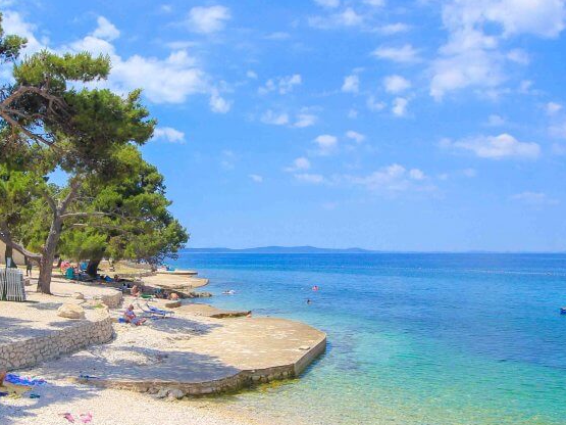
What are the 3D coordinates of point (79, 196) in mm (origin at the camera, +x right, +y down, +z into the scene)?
(-8705, -695, 23871)

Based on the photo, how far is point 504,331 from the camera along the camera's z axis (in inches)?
1143

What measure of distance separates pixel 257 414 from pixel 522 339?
1819 cm

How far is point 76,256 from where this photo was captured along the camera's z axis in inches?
1401

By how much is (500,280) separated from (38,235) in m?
65.4

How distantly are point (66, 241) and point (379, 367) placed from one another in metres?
23.1

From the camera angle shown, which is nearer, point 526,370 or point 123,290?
point 526,370

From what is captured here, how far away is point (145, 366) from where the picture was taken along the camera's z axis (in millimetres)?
14094

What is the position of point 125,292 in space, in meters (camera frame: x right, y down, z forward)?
(-9.09, 4.60, 32.34)

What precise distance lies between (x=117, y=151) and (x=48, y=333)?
16.2 ft

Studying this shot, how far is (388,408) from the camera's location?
43.3ft

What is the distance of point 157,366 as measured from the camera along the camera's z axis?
1424cm

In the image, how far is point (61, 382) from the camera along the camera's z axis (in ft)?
37.2

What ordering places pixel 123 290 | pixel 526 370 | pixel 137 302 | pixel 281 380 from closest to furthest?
pixel 281 380, pixel 526 370, pixel 137 302, pixel 123 290

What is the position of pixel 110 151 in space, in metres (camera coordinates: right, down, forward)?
(-4.33, -1.52, 14.23)

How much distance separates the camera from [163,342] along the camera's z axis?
704 inches

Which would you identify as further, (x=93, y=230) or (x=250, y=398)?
(x=93, y=230)

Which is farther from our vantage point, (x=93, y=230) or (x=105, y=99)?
(x=93, y=230)

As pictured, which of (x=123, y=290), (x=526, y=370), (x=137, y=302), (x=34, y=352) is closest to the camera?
(x=34, y=352)

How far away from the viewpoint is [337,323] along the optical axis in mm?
29541

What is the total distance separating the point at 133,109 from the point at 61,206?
578cm

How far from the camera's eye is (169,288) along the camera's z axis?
38.7 metres

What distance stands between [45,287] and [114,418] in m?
14.3
